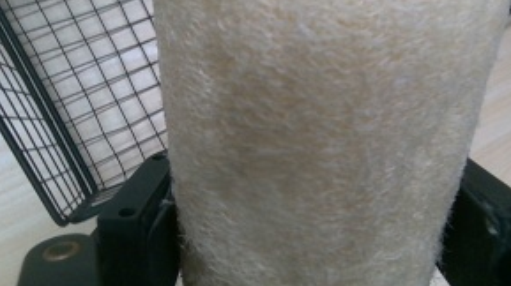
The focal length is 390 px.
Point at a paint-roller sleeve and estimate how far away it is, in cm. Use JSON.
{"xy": [317, 138], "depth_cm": 5.1}
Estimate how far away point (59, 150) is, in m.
0.212
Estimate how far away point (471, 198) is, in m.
0.072
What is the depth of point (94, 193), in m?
0.213
